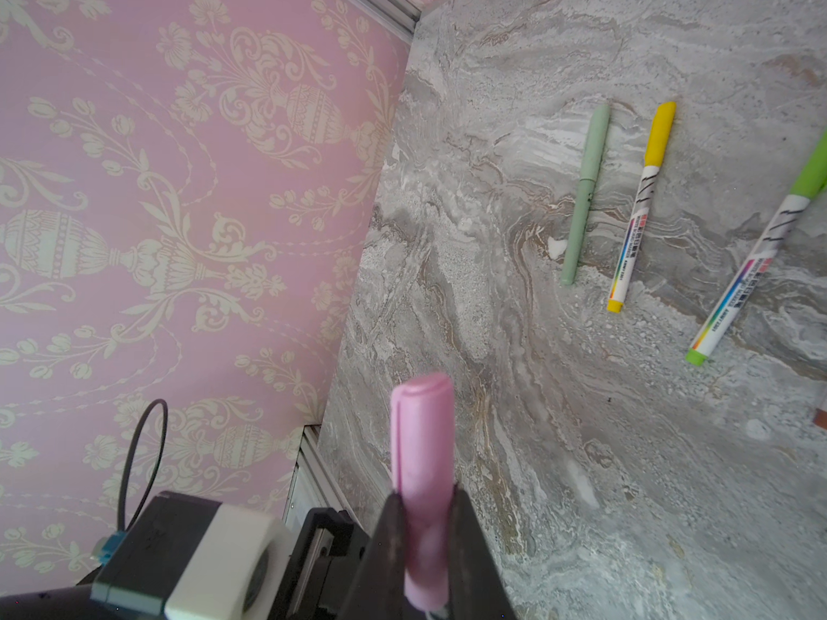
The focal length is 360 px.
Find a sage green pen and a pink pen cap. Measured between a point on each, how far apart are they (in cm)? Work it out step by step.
Sage green pen: at (602, 114), depth ≈ 29.1 cm
Pink pen cap: at (422, 399), depth ≈ 8.2 cm
Offset across the image ≈ 21.7 cm
Depth offset = 29.1 − 8.2 = 20.9 cm
Straight-line distance = √(offset across the image² + depth offset²) = √(21.7² + 20.9²) = 30.1 cm
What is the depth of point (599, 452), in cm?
26.5
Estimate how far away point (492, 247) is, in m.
0.381
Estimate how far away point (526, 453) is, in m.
0.312
